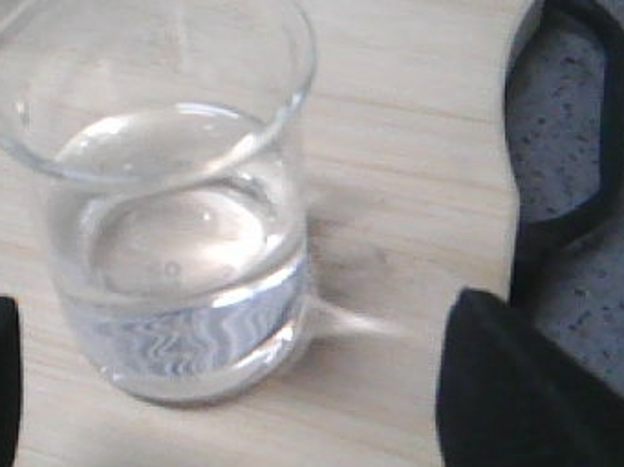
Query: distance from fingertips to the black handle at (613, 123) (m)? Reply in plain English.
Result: The fingertips are 0.129 meters from the black handle at (613, 123).
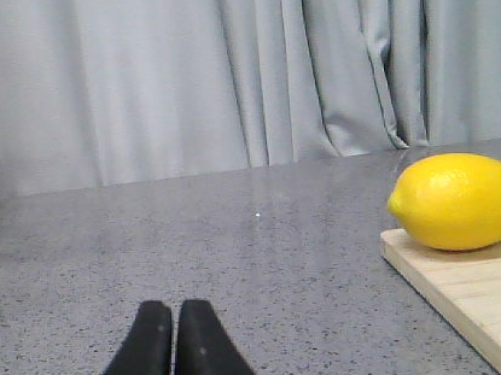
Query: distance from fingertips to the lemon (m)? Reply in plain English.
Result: The fingertips are 0.310 meters from the lemon.
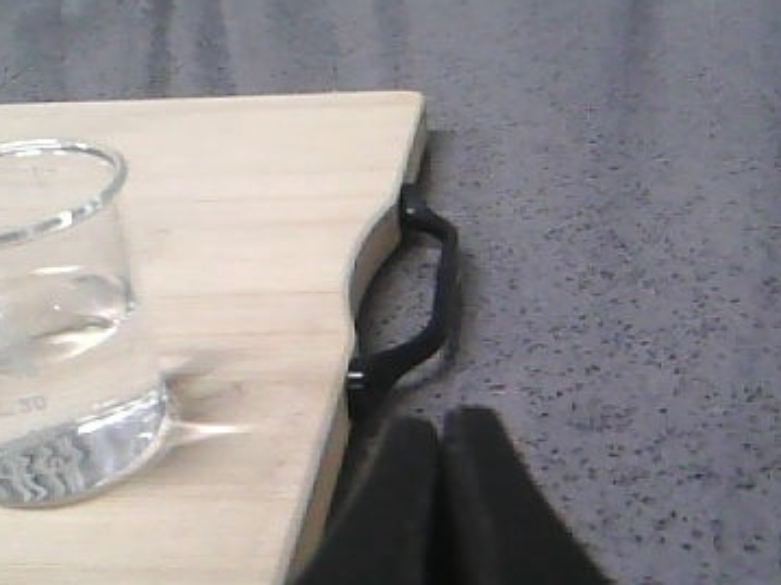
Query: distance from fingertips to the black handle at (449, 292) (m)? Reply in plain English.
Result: The fingertips are 0.182 meters from the black handle at (449, 292).
